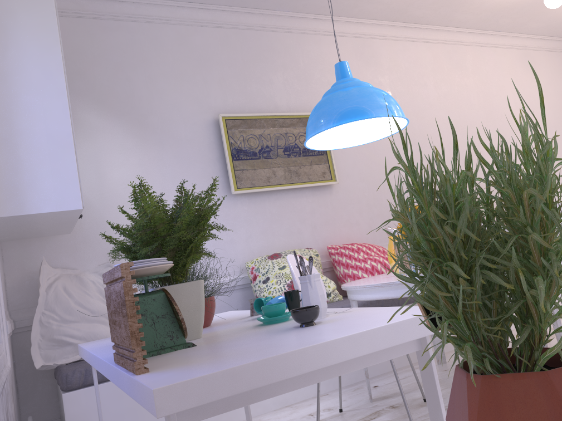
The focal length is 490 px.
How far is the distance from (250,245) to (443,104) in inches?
103

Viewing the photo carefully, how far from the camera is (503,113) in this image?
5.40 meters

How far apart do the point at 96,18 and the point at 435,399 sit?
3431mm

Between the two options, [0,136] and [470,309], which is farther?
[0,136]

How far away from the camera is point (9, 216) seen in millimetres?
2231

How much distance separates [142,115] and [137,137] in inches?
6.9

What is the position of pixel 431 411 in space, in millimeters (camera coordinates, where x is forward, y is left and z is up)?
(1238, -378, -504)

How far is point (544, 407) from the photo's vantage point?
1.17ft

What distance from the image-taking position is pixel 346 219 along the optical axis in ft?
13.8

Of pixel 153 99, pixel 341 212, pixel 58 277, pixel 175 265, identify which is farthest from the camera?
pixel 341 212

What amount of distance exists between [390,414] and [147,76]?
279 centimetres

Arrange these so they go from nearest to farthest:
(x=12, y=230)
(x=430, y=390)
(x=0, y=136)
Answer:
(x=430, y=390)
(x=0, y=136)
(x=12, y=230)

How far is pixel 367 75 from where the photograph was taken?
15.1ft

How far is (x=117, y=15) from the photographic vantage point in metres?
3.62

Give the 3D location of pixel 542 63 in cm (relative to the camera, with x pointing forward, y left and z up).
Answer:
(590, -313, 176)

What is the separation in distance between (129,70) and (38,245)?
1397mm

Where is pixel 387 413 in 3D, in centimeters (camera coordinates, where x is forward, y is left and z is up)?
(241, -52, -99)

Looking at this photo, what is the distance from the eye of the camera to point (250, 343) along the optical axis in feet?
3.88

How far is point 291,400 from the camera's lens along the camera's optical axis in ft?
9.45

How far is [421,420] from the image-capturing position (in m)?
2.22

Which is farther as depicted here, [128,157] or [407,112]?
[407,112]

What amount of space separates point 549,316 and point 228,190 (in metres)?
3.44

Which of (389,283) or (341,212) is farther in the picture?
(341,212)
